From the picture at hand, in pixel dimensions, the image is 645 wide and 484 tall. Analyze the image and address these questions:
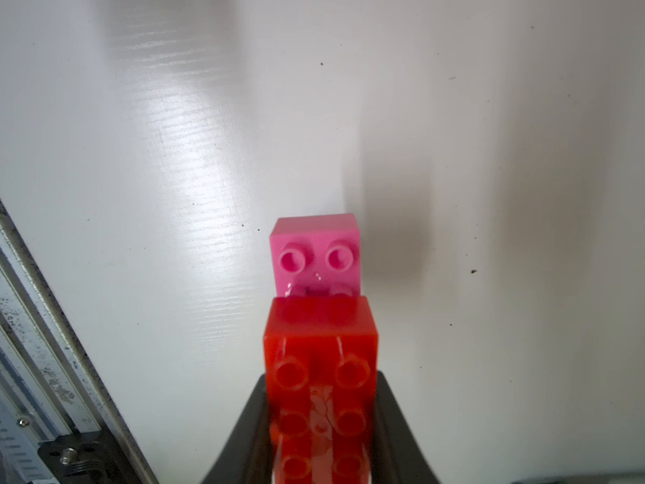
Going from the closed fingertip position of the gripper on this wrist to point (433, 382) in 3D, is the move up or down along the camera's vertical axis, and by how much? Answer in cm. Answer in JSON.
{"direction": "down", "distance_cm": 7.0}

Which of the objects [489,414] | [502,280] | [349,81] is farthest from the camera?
[489,414]

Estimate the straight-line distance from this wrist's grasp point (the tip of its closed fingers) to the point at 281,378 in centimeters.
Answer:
2.7

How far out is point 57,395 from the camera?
9.46 inches

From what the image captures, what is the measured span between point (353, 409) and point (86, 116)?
20.9cm

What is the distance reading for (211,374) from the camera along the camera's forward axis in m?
0.24

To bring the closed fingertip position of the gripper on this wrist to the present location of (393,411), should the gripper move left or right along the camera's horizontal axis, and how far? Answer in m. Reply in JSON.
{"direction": "right", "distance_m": 0.022}

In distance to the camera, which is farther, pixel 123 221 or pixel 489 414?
pixel 489 414

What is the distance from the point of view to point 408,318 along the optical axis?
0.23m

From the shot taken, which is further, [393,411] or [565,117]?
[565,117]

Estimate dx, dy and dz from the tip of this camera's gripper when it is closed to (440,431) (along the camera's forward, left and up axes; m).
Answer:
(0.185, -0.121, -0.130)

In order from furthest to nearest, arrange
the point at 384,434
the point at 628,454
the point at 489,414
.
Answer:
the point at 628,454 → the point at 489,414 → the point at 384,434

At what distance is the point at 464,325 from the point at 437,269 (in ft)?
0.19

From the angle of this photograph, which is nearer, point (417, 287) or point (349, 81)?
point (349, 81)

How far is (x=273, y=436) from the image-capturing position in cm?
7.9

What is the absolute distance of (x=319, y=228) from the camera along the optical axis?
0.287ft

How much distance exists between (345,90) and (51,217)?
0.21 metres

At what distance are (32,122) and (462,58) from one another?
0.860 feet

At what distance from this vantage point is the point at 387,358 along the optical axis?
242 mm

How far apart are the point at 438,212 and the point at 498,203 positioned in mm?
42

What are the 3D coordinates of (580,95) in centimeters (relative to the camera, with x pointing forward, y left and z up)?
(17.2, -16.0, 8.5)

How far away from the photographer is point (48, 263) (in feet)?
0.64

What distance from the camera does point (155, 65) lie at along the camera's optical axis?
0.499 ft

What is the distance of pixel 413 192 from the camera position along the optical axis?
188 mm

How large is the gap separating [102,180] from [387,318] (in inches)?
8.96

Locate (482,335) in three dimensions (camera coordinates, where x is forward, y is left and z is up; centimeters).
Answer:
(23.7, -13.7, -7.4)

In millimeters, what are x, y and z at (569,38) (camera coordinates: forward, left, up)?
(160, -143, 110)
